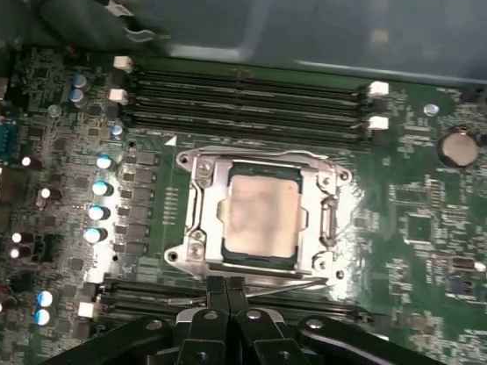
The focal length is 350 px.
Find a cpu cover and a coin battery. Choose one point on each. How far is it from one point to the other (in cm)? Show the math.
Cpu cover: at (204, 203), depth ≈ 19.6 cm
Coin battery: at (459, 146), depth ≈ 20.1 cm
Offset across the image ≈ 15.3 cm
Depth offset = 20.1 - 19.6 = 0.5 cm
Straight-line distance = √(offset across the image² + depth offset²) = √(15.3² + 0.5²) = 15.3 cm
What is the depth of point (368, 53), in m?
0.191
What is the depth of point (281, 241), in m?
0.189
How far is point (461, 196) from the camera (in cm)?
20.2
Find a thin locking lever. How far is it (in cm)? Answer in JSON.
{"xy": [314, 282], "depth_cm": 19.1}
